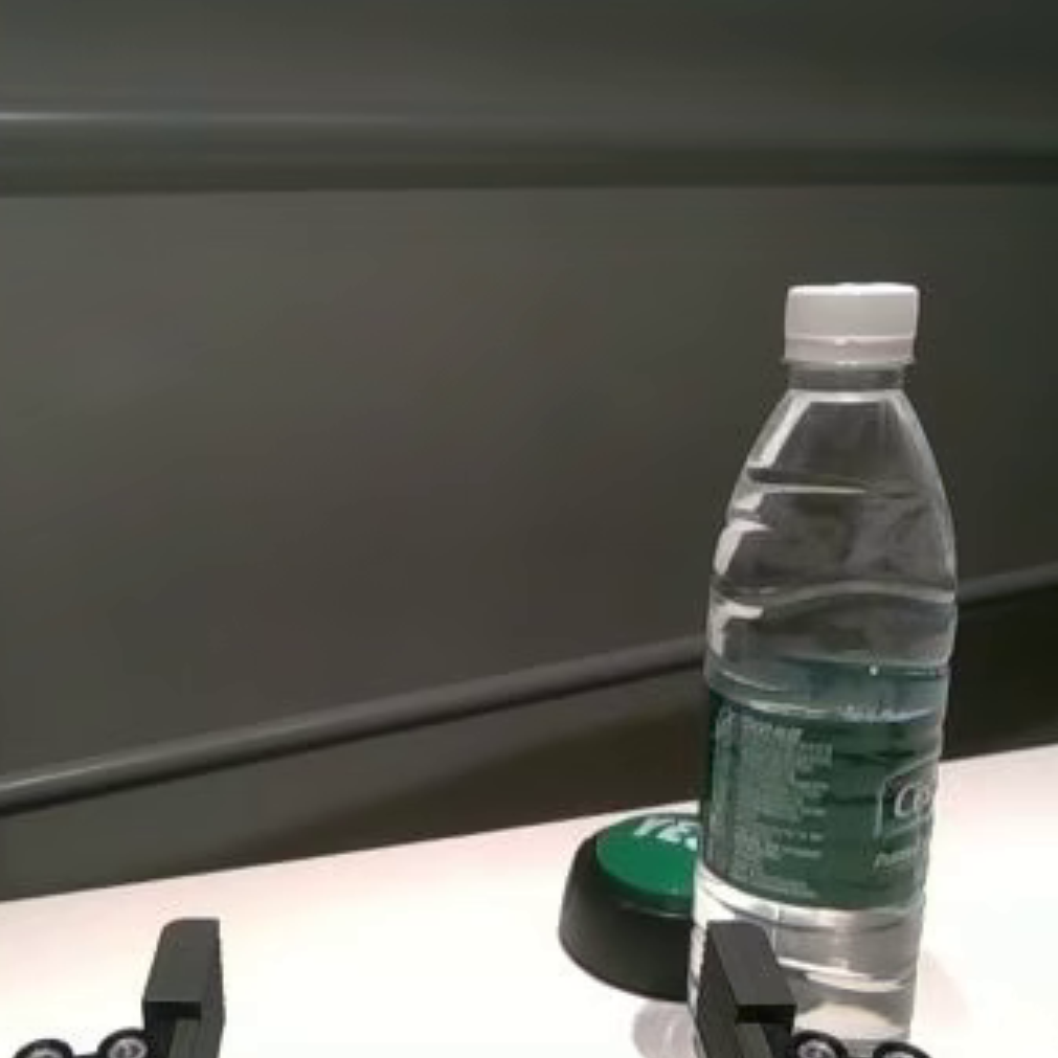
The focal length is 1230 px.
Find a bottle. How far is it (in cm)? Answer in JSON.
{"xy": [836, 576], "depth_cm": 30.1}
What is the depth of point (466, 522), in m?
0.995
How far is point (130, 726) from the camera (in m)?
0.923
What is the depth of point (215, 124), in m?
0.636
